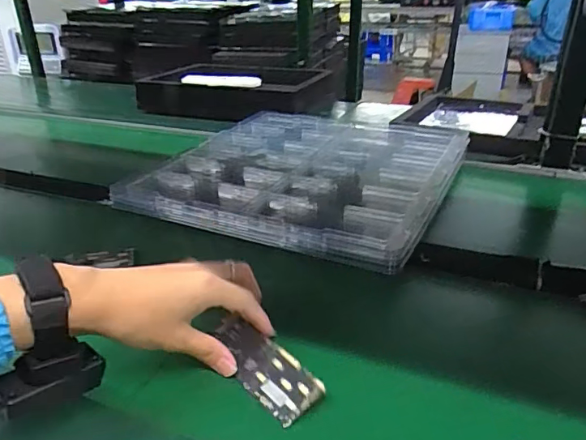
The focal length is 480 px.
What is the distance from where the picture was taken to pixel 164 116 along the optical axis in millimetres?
1107

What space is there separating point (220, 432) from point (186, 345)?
2.90 inches

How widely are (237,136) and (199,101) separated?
30.8 cm

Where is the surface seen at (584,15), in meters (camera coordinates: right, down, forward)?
(0.389, -0.272, 0.663)

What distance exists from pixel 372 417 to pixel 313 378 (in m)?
0.053

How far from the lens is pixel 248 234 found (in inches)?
22.92

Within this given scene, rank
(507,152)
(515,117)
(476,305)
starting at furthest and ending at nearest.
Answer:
1. (515,117)
2. (507,152)
3. (476,305)

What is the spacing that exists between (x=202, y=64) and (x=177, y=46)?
15.2 centimetres

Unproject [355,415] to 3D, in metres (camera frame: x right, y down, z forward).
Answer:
(0.047, 0.146, 0.361)

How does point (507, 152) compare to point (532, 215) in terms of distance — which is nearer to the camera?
point (532, 215)

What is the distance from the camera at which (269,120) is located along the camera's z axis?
37.17 inches

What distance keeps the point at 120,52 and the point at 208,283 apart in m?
1.318

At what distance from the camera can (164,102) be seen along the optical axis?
3.793 ft

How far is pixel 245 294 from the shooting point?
1.343 feet

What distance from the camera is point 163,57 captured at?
4.702ft

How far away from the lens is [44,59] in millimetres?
1701

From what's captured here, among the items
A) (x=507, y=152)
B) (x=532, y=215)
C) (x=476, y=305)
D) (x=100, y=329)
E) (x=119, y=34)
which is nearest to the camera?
(x=100, y=329)

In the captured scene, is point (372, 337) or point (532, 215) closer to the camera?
point (372, 337)

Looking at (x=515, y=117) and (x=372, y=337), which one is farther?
(x=515, y=117)

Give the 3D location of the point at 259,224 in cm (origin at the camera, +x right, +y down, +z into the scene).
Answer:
(-3.9, 0.6, 56.9)

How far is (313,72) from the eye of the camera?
1.140 metres

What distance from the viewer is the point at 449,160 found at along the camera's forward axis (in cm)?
72.8

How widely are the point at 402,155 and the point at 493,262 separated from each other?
276 mm
